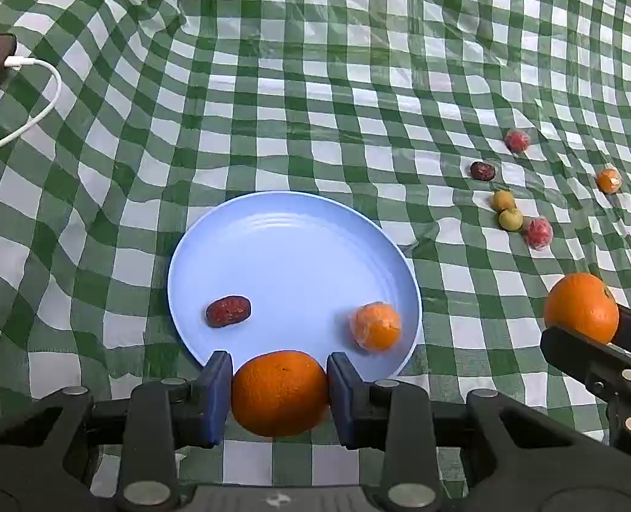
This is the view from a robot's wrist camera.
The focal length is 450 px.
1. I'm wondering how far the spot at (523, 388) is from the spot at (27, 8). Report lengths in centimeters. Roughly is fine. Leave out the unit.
56
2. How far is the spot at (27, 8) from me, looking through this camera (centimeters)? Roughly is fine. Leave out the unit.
31
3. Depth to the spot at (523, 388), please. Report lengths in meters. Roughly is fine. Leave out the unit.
0.35
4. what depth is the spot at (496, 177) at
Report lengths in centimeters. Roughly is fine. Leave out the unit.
53
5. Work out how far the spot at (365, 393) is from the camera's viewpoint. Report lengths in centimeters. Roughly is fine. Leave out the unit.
11
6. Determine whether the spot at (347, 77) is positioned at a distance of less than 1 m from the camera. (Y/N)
Y
